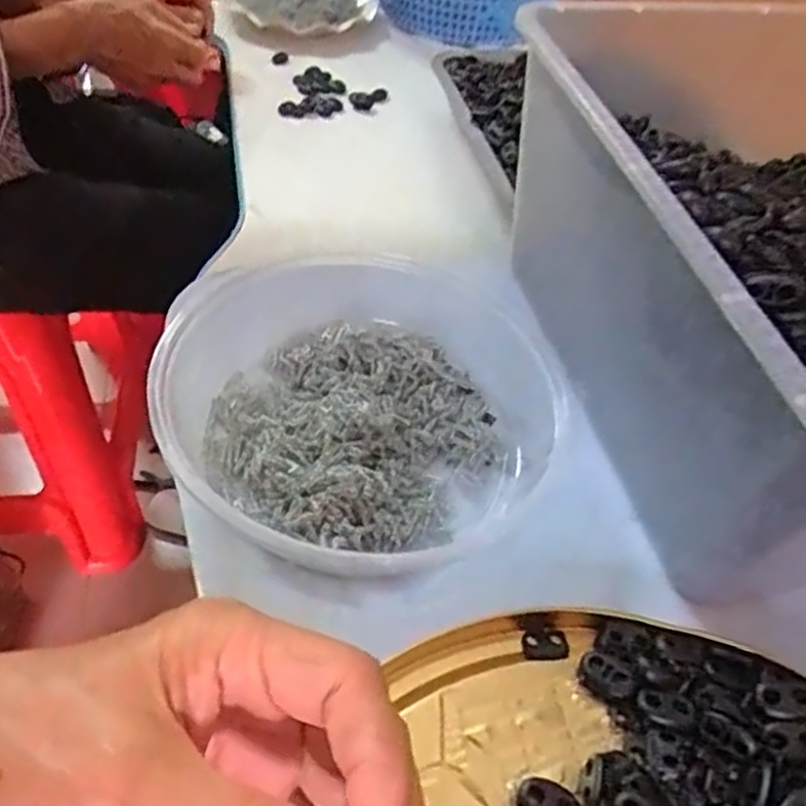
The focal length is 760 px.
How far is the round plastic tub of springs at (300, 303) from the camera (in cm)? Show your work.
Edge pixels: (149, 416), (568, 416)
Real span: about 20.5 cm
Span in pixels = 568 - 149 = 419 px
Distance = focal length * real span / span in pixels = 760 * 20.5 / 419 = 37.2 cm
